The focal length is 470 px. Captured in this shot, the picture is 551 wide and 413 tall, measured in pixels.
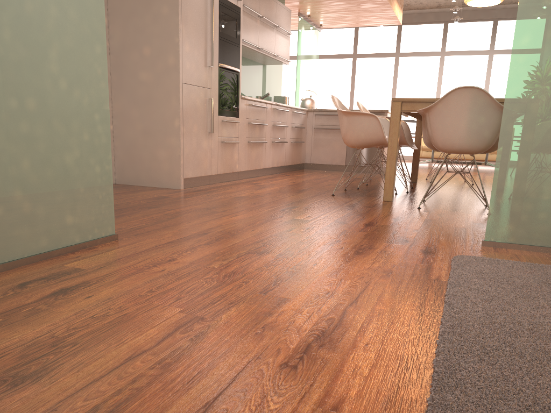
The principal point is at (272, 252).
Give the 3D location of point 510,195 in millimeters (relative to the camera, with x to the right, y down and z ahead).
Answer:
(1133, -272, 2258)

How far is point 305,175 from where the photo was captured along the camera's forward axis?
6272 mm

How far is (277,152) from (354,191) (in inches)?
76.9

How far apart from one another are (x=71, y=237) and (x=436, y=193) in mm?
3660

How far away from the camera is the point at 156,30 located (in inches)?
157

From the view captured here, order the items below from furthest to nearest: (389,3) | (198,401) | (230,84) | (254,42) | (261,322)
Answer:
(389,3) → (254,42) → (230,84) → (261,322) → (198,401)

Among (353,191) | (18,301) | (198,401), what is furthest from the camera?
(353,191)

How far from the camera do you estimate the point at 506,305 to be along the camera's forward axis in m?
1.43

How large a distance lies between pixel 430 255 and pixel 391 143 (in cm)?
190

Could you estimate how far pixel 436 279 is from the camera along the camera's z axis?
68.8 inches

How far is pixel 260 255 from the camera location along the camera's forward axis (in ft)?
6.58

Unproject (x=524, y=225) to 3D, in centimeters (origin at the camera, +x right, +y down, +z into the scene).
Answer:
(120, -13, 226)

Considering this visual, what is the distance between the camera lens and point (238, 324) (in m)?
1.27

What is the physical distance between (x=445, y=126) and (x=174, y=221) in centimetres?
204

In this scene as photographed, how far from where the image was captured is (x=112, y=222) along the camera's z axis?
7.12ft

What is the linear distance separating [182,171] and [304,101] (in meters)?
3.78

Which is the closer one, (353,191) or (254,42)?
(353,191)

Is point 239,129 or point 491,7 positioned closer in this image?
point 239,129

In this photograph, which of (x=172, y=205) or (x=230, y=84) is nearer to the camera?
(x=172, y=205)

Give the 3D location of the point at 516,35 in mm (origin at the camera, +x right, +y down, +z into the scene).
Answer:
(1091, -966, 2115)

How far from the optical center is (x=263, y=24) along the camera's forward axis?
6118 millimetres

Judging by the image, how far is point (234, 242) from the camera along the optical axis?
224cm

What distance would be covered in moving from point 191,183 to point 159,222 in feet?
5.89
